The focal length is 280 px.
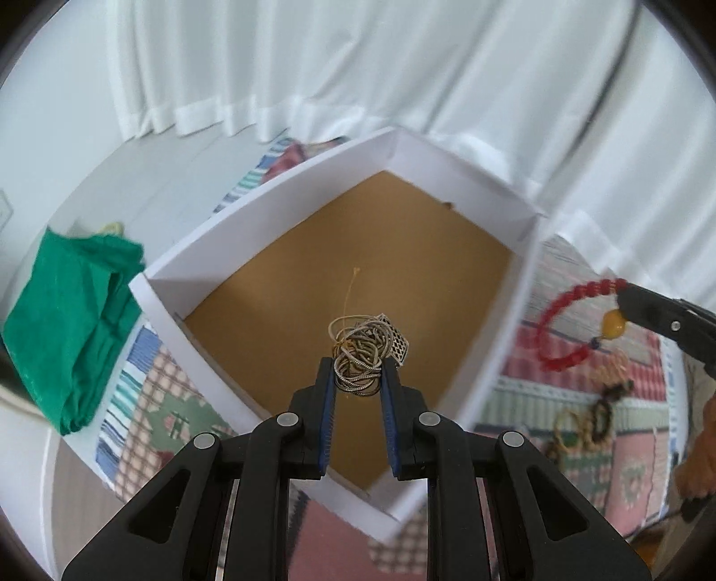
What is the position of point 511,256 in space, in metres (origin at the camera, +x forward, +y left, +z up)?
(0.421, -0.269, 0.068)

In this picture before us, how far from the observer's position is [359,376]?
12.1cm

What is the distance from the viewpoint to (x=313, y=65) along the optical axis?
38.0 cm

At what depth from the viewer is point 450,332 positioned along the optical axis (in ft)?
1.081

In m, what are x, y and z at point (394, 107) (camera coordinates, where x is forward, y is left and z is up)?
(0.431, -0.073, 0.355)

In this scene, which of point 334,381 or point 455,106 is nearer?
point 334,381

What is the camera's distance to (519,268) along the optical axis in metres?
0.313

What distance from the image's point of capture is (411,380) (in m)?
0.291

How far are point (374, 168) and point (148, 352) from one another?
1.492 feet

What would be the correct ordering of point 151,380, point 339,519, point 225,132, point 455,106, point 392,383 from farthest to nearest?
point 225,132 → point 455,106 → point 151,380 → point 339,519 → point 392,383

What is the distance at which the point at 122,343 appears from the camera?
0.843ft

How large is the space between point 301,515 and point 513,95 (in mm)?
702

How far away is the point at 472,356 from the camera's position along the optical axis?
0.298m

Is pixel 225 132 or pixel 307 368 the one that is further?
pixel 225 132

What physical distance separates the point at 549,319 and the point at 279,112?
642 millimetres

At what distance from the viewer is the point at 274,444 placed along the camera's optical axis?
0.067 m

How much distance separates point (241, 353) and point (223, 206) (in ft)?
0.844

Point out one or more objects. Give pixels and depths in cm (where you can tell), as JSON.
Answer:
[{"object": "red bead bracelet", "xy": [566, 321]}, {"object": "small mesh pendant", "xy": [400, 345]}, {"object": "patterned patchwork mat", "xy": [527, 393], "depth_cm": 30.0}, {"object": "white open box", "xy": [286, 210], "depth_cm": 34.0}, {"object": "folded green cloth", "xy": [75, 321]}]
